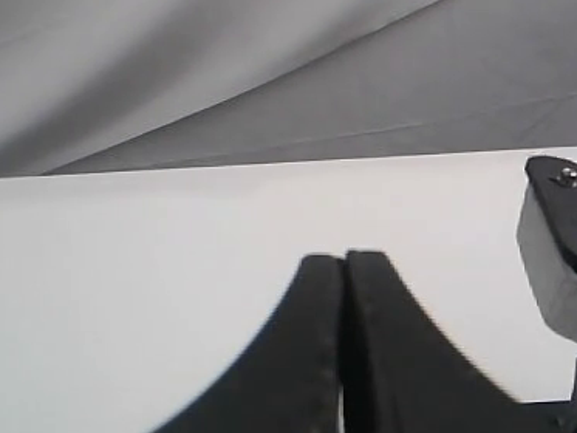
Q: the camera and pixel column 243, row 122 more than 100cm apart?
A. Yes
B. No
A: B
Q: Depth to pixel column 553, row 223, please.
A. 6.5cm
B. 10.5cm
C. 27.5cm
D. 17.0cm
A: D
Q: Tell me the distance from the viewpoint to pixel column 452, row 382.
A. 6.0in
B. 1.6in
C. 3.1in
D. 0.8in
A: C
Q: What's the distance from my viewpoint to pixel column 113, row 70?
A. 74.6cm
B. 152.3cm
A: A
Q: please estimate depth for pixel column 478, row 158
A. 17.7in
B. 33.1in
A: A
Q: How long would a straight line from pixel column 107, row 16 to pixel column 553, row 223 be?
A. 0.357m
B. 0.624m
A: B
